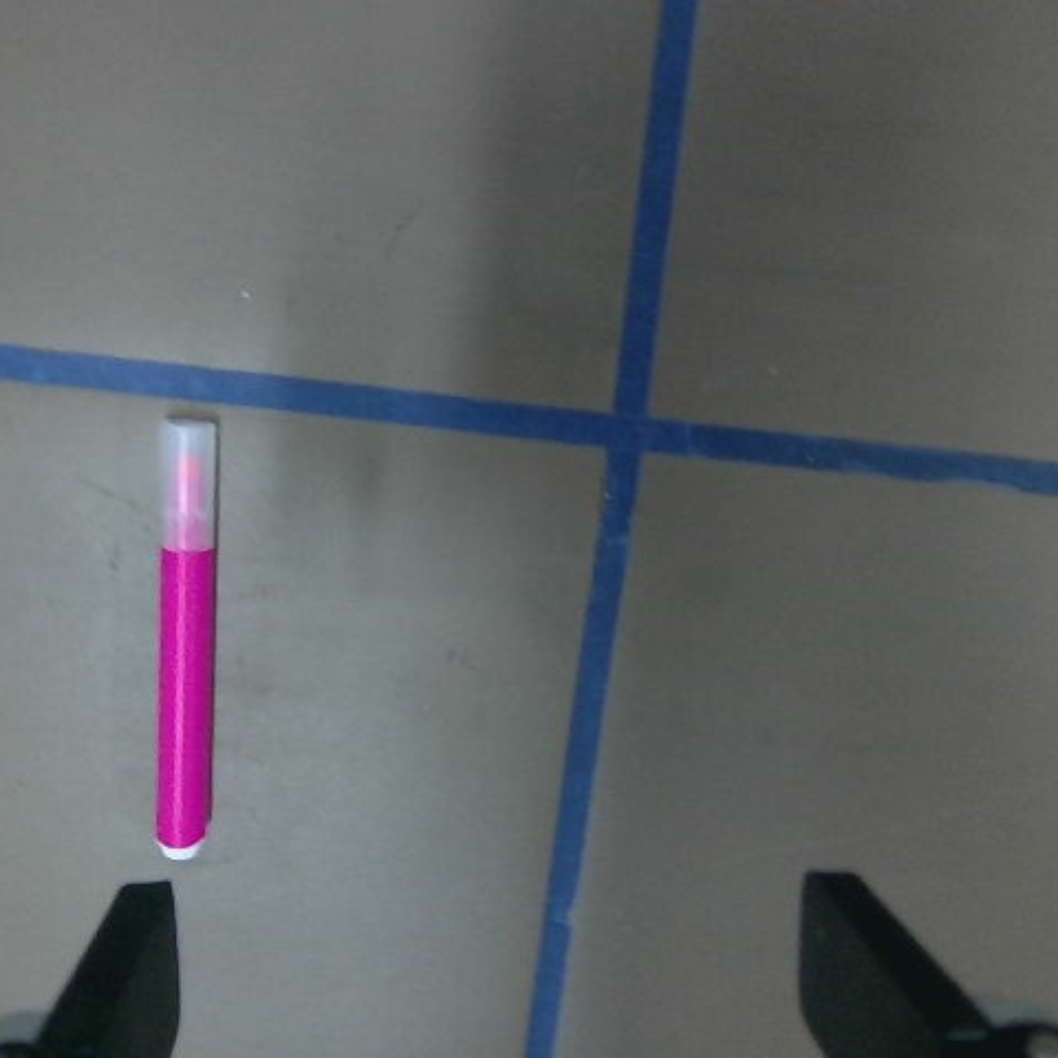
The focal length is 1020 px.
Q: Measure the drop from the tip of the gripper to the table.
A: 15.3 cm.
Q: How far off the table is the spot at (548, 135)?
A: 0.0 cm.
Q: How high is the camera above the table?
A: 29.6 cm.
